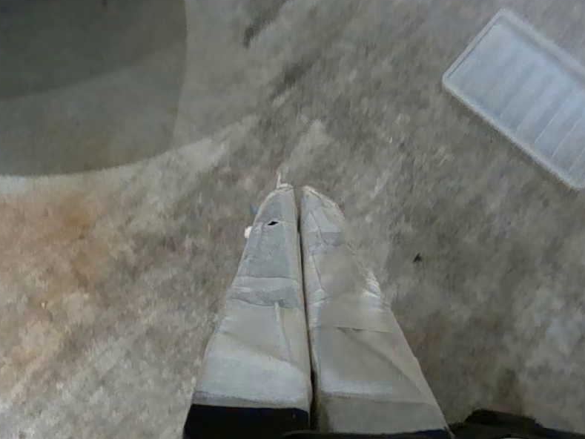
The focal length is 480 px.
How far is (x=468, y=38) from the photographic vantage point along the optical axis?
2.621 ft

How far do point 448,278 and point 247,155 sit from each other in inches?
13.18

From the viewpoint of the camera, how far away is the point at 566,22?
0.84 m

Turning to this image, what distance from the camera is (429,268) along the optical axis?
2.284ft

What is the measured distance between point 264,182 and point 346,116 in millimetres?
165

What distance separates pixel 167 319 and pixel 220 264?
10.2 centimetres

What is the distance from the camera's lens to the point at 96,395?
588mm

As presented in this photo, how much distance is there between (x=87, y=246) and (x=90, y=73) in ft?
0.86

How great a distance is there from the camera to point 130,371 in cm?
60.1

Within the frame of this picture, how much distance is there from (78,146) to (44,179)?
2.65 inches

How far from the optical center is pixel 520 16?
2.706 feet

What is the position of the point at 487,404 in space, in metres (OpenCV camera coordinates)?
(0.260, 0.250, 0.664)

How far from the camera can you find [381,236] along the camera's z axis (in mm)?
696

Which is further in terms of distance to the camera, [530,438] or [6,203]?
[6,203]

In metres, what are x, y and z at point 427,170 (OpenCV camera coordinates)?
(0.196, -0.071, 0.732)

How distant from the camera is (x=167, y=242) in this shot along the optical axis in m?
0.65

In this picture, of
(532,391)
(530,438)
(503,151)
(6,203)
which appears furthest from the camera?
(503,151)

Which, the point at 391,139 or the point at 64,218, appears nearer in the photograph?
the point at 64,218

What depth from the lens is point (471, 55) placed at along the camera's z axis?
0.79m

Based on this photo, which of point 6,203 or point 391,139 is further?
point 391,139

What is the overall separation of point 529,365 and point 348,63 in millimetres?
507

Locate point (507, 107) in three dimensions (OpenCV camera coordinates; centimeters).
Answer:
(33.0, -17.2, 77.7)

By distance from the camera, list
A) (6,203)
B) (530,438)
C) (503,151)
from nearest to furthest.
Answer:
1. (530,438)
2. (6,203)
3. (503,151)
